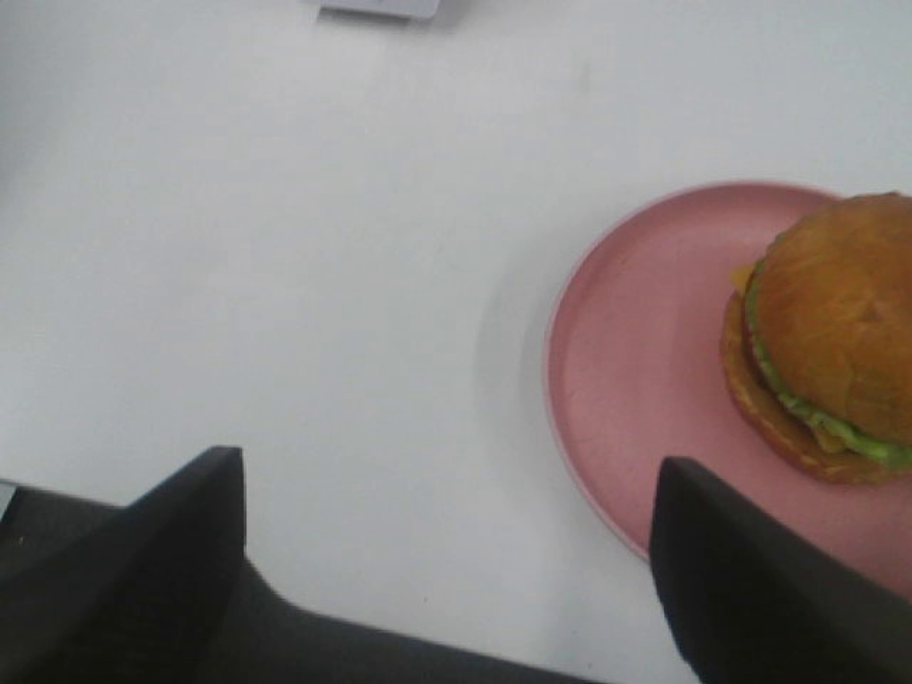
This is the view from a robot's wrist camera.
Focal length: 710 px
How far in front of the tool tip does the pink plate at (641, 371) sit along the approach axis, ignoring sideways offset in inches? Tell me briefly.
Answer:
That'd be 8.3 inches.
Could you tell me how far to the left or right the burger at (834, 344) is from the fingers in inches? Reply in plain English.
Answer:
5.4 inches to the right to line up with the burger at (834, 344).
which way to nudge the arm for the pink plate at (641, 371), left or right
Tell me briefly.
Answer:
Right, as far as I can tell.
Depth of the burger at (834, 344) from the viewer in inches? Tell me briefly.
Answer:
Somewhere near 10.1 inches.
